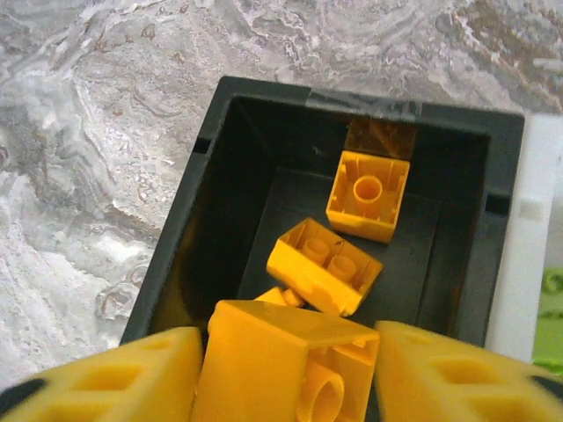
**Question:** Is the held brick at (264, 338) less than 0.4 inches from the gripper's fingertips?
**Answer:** no

